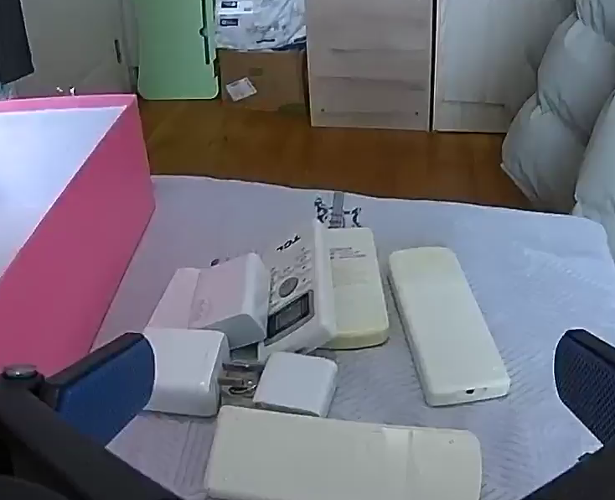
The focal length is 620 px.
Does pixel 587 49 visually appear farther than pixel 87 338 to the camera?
Yes

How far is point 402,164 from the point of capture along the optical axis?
2.103 meters

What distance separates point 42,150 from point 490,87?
188.3 cm

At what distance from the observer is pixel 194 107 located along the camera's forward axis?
8.466 feet

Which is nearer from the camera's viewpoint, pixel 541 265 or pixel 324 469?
pixel 324 469

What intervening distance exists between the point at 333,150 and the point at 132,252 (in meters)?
1.758

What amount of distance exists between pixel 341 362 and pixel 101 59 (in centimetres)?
238.9

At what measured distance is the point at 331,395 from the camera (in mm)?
356

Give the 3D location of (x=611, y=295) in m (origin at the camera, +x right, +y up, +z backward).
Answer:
(0.227, -0.038, -0.432)

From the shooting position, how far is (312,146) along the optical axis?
224.7cm

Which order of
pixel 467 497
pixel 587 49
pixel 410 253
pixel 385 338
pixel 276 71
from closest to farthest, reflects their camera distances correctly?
1. pixel 467 497
2. pixel 385 338
3. pixel 410 253
4. pixel 587 49
5. pixel 276 71

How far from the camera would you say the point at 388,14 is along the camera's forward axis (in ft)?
6.720

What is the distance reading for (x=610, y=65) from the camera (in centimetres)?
93.7

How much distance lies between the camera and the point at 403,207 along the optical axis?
1.793 ft

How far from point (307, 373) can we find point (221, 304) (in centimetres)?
7.4

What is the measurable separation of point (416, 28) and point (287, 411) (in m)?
1.945

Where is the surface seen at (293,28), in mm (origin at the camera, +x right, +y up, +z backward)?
(-60, 836, -2280)

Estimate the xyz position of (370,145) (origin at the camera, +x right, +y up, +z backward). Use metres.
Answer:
(0.226, 0.374, -2.224)

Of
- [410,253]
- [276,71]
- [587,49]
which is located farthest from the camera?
[276,71]

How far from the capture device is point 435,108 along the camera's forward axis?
2221 mm

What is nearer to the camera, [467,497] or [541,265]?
[467,497]

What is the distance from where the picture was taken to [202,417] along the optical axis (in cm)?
36.4

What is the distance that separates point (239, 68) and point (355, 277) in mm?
2140
